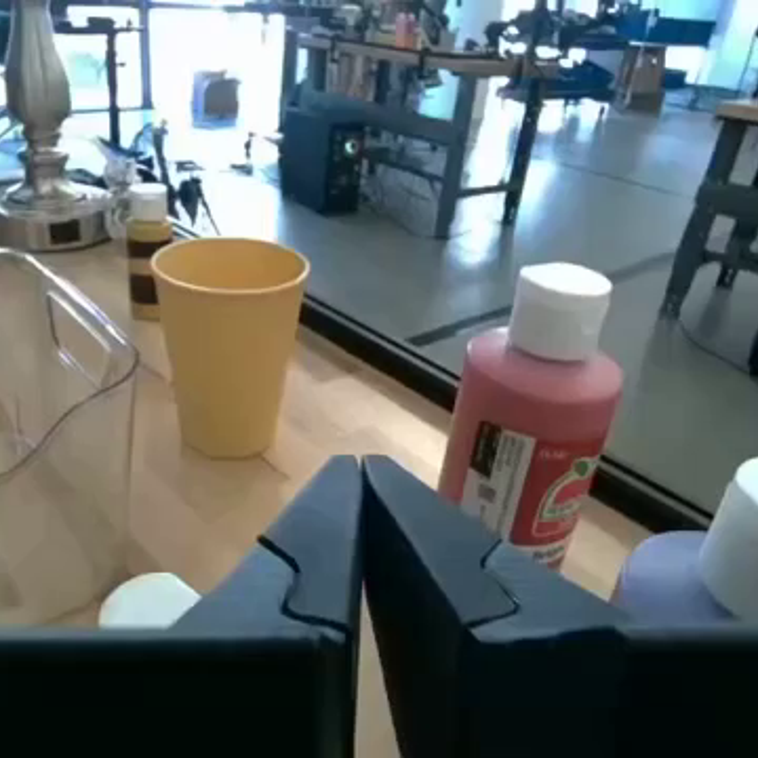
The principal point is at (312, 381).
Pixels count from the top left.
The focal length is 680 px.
Q1. Relative to the camera, where is the pink bottle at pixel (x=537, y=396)? Axes are x right, y down, z forward; units are inches.
A1. [2.7, 0.3, 8.0]

